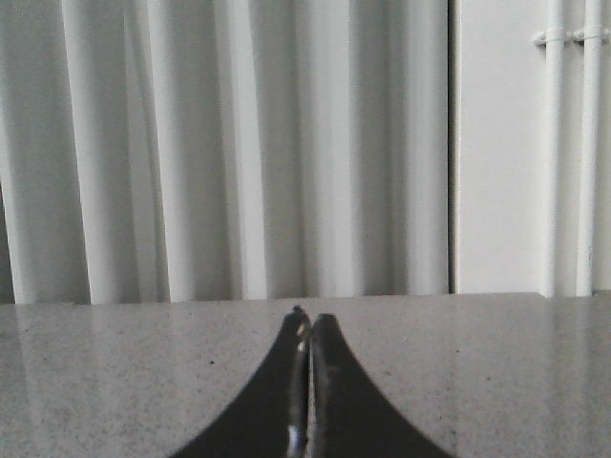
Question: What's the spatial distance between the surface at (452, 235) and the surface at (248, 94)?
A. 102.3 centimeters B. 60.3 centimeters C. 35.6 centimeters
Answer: C

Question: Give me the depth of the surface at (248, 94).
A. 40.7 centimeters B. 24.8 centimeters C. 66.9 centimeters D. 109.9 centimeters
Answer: C

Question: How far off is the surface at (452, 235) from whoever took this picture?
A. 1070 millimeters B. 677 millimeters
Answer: B

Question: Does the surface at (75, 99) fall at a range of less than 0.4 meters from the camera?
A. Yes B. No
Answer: B

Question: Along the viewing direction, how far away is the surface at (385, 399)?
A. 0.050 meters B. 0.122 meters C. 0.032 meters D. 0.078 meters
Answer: D

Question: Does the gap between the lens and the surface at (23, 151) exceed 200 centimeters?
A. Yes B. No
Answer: B

